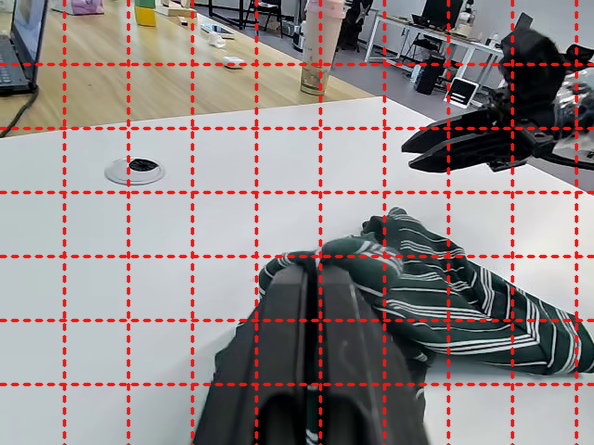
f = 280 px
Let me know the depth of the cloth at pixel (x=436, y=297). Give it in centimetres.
25cm

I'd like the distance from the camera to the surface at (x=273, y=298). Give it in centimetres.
7cm

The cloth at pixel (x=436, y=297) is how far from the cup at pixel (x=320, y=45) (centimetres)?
61cm

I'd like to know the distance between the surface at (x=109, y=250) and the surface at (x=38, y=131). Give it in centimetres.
25cm

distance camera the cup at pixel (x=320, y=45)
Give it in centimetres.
62cm

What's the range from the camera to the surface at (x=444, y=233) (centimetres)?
35cm

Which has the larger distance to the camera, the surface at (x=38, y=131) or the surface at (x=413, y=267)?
the surface at (x=38, y=131)

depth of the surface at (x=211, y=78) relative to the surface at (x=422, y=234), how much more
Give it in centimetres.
29cm

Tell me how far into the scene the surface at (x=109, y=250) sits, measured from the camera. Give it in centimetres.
24cm

